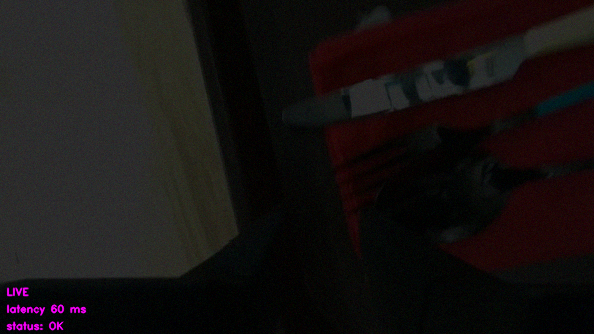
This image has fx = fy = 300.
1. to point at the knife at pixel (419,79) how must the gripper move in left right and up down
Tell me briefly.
Shift 42 millimetres to the right and 48 millimetres up.
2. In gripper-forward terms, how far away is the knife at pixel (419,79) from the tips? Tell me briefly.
40 millimetres or so.
